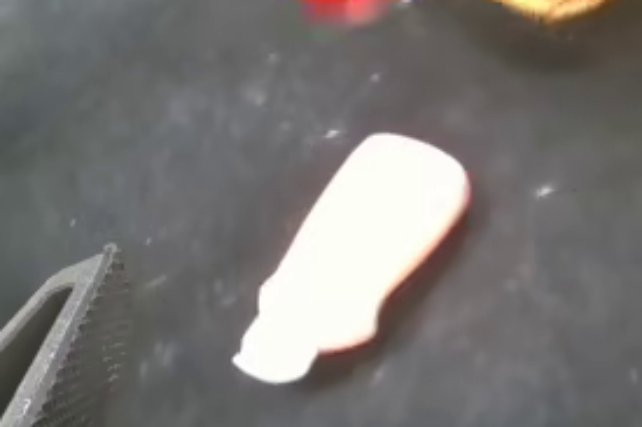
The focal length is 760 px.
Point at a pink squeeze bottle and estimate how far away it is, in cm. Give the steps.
Location: (395, 194)
Opposite edges: (264, 380), (431, 147)
Apparent size = √((431 − 264)² + (380 − 147)²) = 287 px
Physical size ≈ 11.9 cm
Depth = focal length × physical size ÷ apparent size = 760 × 11.9 ÷ 287 = 31.5 cm
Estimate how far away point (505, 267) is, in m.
0.308
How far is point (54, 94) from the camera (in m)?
0.483
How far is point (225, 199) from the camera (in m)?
0.383
